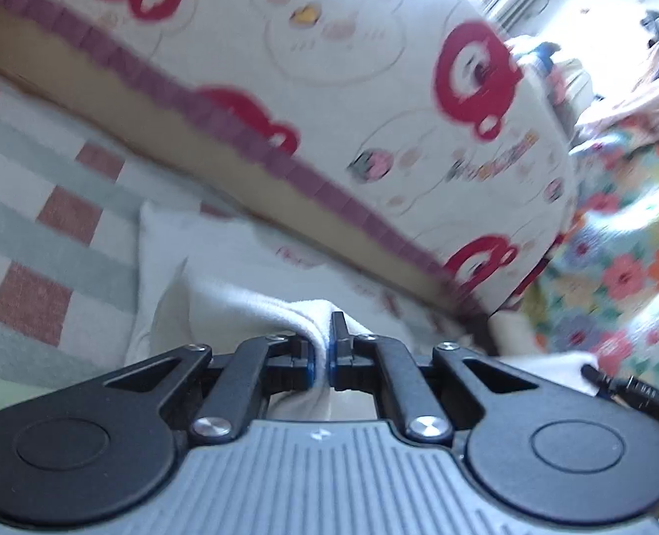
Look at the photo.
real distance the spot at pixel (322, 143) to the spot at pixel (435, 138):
8.5 inches
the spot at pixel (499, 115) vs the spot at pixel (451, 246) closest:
the spot at pixel (499, 115)
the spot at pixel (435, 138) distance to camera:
25.2 inches
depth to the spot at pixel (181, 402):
3.0 inches
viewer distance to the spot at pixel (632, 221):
34.3 inches
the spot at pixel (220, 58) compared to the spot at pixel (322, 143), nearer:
the spot at pixel (220, 58)
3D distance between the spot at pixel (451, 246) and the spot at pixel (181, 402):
32.2 inches
